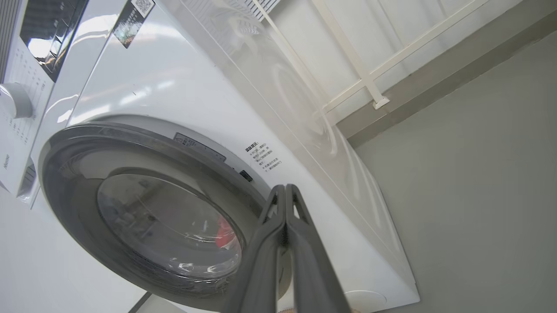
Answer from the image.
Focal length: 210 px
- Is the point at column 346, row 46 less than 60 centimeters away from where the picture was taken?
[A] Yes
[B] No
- [B] No
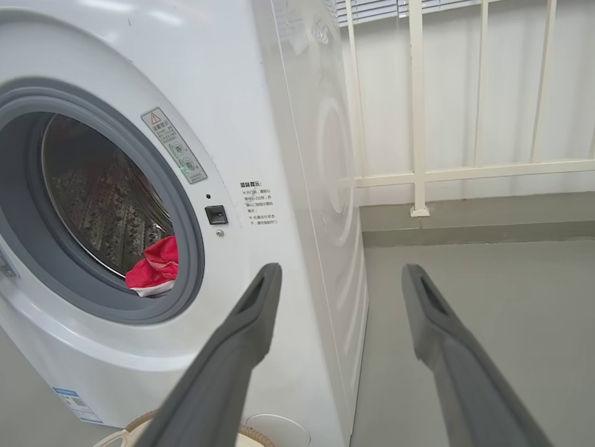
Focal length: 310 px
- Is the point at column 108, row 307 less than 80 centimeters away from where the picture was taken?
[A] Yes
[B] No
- [A] Yes
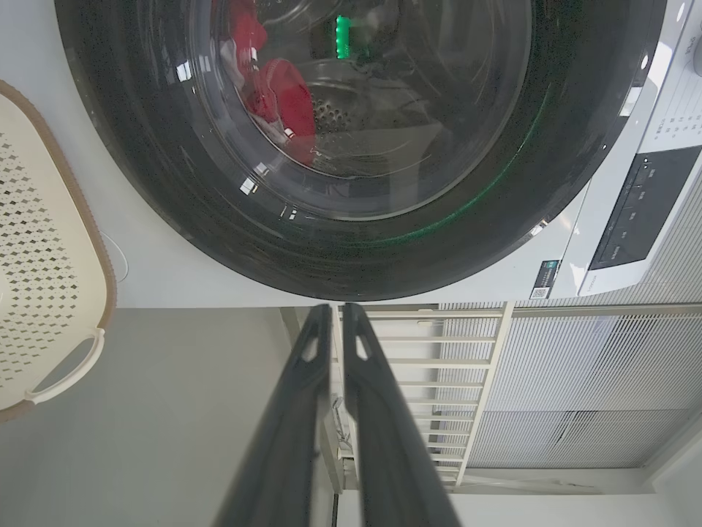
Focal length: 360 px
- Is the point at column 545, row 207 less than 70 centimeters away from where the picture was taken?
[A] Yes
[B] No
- [A] Yes
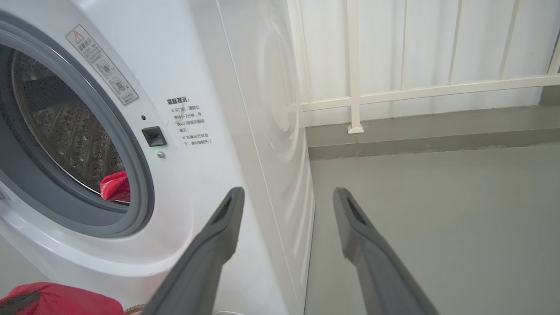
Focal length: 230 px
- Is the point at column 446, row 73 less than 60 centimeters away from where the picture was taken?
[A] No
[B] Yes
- [A] No
